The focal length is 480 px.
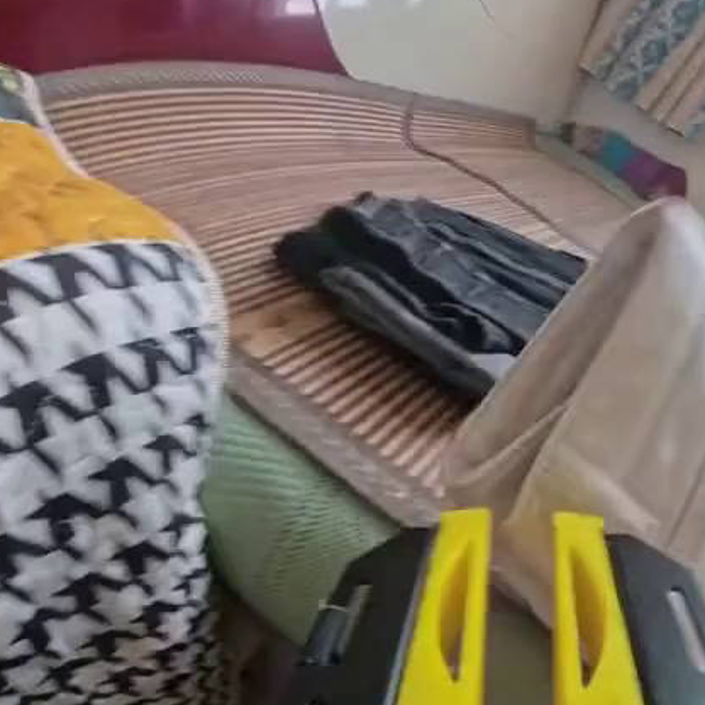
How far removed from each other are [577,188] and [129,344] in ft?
4.522

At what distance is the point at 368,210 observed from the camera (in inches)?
16.83

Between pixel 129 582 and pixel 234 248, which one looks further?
pixel 234 248

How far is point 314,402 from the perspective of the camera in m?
0.345

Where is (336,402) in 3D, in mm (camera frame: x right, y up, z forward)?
(-11, -35, 352)

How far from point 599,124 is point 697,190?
47.0 cm

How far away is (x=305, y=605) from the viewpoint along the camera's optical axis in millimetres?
271

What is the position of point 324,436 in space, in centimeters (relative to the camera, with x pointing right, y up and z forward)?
(-1.9, -5.4, 32.2)

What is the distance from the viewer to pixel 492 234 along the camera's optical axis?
536mm

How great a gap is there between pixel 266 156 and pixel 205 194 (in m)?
0.180

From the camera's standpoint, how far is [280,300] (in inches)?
17.06

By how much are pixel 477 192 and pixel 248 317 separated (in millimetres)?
635

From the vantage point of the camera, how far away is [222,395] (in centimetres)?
33.6

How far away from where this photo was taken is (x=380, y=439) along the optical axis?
335 mm

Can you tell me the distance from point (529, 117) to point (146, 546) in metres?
1.759

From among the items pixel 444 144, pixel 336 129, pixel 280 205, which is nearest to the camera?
pixel 280 205

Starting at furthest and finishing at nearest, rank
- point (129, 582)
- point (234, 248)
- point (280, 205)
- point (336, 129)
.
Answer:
point (336, 129) → point (280, 205) → point (234, 248) → point (129, 582)

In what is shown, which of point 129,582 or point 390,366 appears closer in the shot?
point 129,582

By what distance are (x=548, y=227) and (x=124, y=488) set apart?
86.9 cm

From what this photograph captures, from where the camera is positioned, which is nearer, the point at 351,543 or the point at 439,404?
the point at 351,543

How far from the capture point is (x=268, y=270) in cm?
46.8

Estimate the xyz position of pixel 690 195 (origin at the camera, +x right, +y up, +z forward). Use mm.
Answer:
(1223, 736, 1602)

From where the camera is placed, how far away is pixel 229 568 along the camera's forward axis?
0.295 meters
